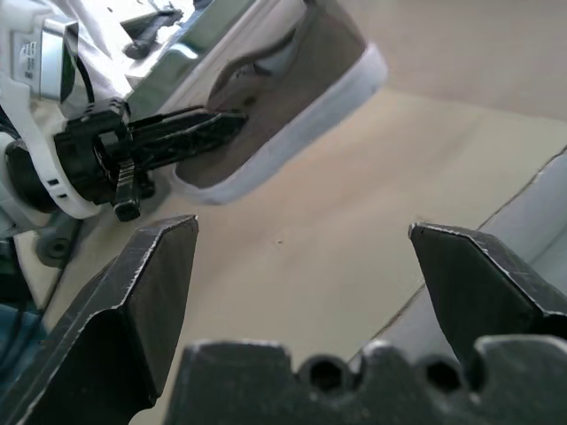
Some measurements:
Q: Point column 92, row 154 is how far from the camera?
A: Around 202 mm
Q: I want the depth gap: how far behind point column 58, row 55 is point column 97, row 210?
A: Around 52 mm
Q: Point column 80, row 140 or point column 212, row 108: which one is nearer the camera?
A: Point column 80, row 140
Q: Would you say point column 228, row 143 lies more than 130 mm from where the camera is?
A: Yes
Q: Calculate the distance from point column 97, row 210 to point column 228, row 143.
A: Around 95 mm
Q: Where along the depth axis is point column 126, row 140, counting from the camera?
A: Around 216 mm
Q: Measure how far point column 212, row 108 and point column 126, row 140 are from each other.
A: Around 61 mm
